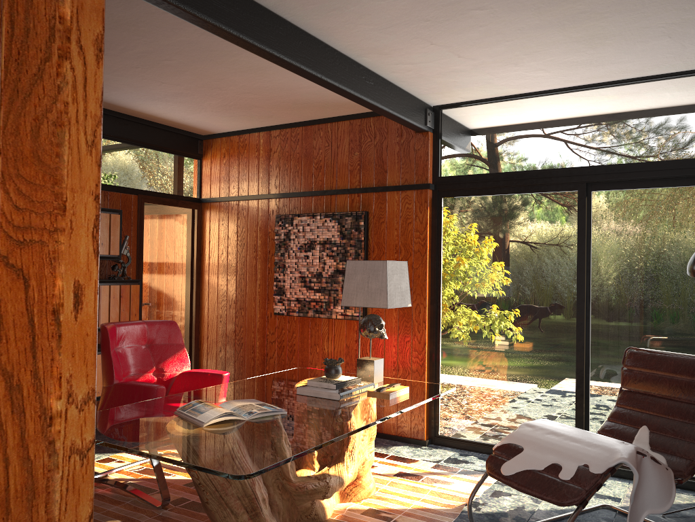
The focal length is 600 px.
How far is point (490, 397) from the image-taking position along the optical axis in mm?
4350

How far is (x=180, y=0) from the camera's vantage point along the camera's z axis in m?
2.46

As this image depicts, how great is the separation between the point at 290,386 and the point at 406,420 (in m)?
1.48

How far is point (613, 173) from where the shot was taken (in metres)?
3.93

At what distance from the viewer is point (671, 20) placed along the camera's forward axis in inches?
118

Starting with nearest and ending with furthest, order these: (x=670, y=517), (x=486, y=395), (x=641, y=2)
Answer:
1. (x=641, y=2)
2. (x=670, y=517)
3. (x=486, y=395)

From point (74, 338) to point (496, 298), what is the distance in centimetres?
378

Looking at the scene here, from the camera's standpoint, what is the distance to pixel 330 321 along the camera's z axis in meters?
4.99

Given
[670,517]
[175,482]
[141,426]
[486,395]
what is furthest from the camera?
[486,395]

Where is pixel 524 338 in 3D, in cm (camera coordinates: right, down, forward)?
(125, 55, 423)

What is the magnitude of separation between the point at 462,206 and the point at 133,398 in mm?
2623

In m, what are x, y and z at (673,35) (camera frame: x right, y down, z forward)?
(1.73, -1.19, 3.19)

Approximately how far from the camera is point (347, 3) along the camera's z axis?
2.87 meters

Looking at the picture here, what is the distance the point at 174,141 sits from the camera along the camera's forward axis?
18.1ft

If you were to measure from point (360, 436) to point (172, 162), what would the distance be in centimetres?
329

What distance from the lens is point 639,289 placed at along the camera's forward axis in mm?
3899

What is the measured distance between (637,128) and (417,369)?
7.38ft

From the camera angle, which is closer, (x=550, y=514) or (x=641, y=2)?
(x=641, y=2)

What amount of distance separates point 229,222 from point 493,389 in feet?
9.22

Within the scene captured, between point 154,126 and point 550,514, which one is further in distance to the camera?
point 154,126

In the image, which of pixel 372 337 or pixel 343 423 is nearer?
pixel 343 423

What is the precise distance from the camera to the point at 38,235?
2.70 feet

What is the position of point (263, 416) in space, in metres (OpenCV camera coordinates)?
(-0.38, 0.71, 2.73)
